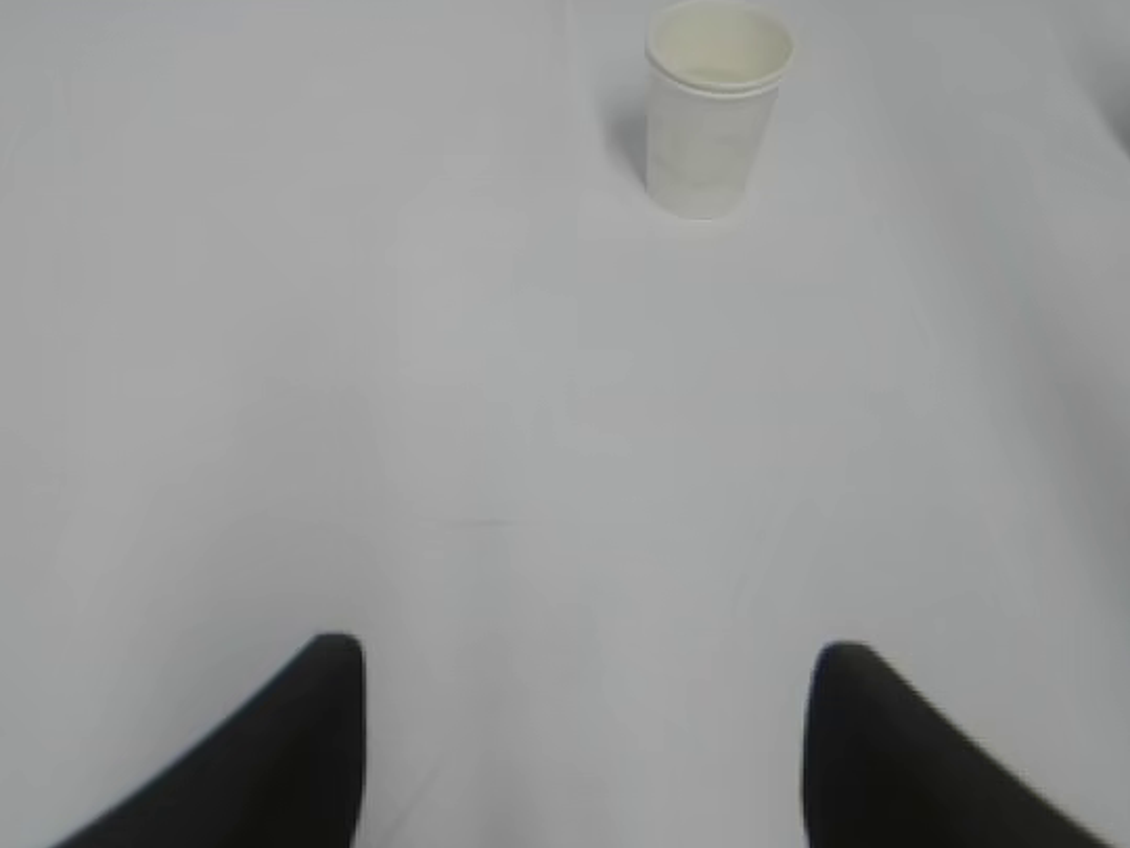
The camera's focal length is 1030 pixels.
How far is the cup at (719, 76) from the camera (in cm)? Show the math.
Real span: about 10.2 cm
Endpoints: (719, 1), (719, 214)
Apparent span = 214 - 1 = 213 px
Depth = focal length * real span / apparent span = 1030 * 10.2 / 213 = 49.3 cm
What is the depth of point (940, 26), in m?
0.653
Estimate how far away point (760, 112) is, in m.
0.485
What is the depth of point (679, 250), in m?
0.513
